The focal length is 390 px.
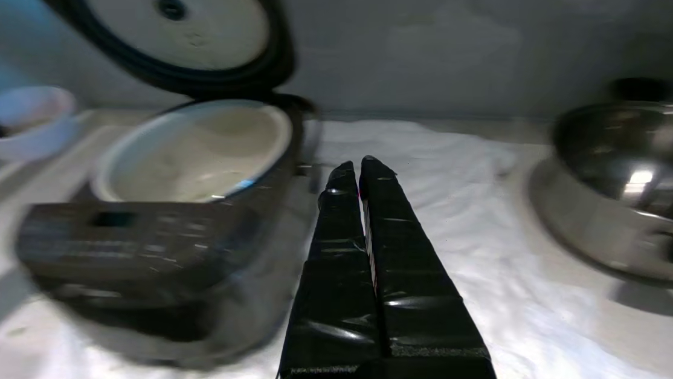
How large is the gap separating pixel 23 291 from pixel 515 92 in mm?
817

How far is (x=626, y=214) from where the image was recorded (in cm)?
40.6

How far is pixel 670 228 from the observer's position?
384 millimetres

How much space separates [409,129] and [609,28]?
1.052ft

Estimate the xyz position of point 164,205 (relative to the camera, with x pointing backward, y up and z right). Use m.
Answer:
(-0.342, -0.014, -0.153)

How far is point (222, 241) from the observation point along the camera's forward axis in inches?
12.30

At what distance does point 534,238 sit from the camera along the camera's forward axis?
51.8cm

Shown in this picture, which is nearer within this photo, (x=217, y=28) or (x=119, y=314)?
(x=119, y=314)

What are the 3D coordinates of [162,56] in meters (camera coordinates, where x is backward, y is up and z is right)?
(-0.506, 0.174, -0.229)

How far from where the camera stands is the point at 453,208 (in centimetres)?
56.0

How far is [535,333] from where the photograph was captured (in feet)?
1.251

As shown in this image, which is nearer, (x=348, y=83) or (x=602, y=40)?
(x=602, y=40)

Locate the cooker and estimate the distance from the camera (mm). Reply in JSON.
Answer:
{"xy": [143, 242], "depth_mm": 312}

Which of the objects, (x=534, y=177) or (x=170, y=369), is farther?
(x=534, y=177)

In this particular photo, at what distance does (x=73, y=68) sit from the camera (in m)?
0.856

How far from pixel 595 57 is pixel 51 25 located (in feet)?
3.338

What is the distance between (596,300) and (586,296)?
1.1 centimetres

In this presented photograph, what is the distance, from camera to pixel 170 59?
51.3cm
